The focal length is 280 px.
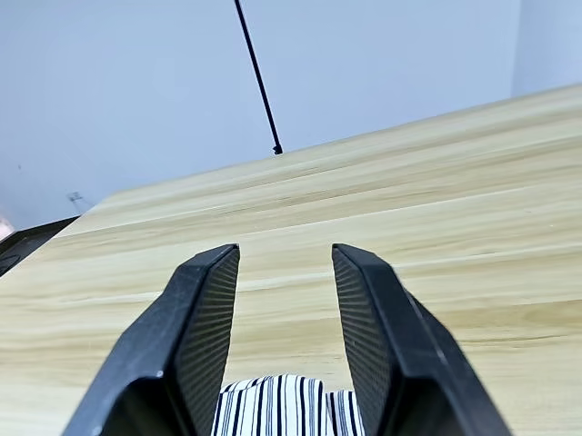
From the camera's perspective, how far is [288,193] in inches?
23.84

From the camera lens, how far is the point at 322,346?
0.927 ft

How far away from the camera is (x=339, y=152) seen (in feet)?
2.377

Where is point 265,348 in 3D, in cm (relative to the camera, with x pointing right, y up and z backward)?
(-2.8, -12.5, -30.0)

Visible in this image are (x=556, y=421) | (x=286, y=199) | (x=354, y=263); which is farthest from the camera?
(x=286, y=199)

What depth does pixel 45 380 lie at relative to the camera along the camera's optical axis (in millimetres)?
345

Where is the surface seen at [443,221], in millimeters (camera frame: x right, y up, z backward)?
(216, 17, -392)

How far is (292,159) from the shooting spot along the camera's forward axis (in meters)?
0.782

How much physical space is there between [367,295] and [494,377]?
0.233 metres

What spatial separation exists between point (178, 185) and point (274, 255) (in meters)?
0.564

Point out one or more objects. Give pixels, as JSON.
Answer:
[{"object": "thin black cord", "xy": [259, 78]}, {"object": "pale wall", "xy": [408, 55]}]

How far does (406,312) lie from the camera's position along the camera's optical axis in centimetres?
6.2

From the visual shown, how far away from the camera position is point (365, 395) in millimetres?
69

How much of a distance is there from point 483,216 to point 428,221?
67mm

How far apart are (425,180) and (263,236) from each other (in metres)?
0.307

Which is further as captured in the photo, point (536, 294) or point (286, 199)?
point (286, 199)

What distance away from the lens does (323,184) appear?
0.595 m

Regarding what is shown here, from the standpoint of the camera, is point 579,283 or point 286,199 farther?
point 286,199
